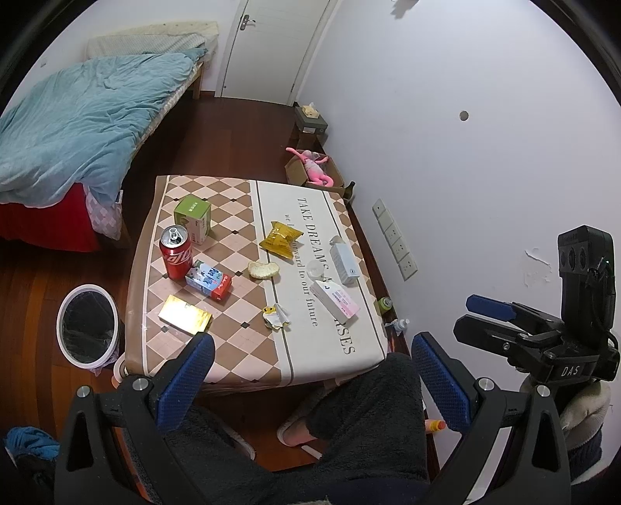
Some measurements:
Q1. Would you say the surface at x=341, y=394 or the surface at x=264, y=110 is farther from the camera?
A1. surface at x=264, y=110

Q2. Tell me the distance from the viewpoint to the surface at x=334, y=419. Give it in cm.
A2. 48.1

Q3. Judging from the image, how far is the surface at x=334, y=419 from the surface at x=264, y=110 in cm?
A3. 258.3

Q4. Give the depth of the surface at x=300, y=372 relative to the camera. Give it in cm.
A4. 43.7

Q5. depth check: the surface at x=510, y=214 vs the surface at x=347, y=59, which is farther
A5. surface at x=347, y=59

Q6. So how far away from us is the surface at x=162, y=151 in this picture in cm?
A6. 125.4

